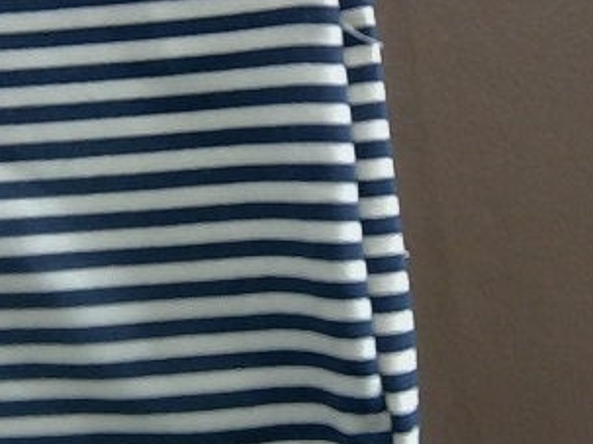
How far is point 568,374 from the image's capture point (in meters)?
0.157

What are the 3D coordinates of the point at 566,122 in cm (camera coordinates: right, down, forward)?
(4.6, -1.7, 15.2)

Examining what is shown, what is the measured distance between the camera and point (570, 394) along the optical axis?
0.157 meters

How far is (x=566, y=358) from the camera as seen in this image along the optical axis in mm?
157

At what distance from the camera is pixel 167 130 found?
0.157m

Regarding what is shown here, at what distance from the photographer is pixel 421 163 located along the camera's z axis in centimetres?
15.4

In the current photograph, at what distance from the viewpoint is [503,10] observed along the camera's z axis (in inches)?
5.91

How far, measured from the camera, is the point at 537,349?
6.17 inches

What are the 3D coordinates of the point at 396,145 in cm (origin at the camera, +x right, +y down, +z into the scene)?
(1.7, -1.3, 15.4)

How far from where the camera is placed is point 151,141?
158mm

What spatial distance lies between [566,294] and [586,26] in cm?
4.6

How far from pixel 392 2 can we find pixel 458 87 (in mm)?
18

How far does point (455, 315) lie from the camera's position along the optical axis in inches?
6.18

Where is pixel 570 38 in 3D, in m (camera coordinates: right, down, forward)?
(0.047, -0.031, 0.150)

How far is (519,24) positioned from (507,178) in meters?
0.026
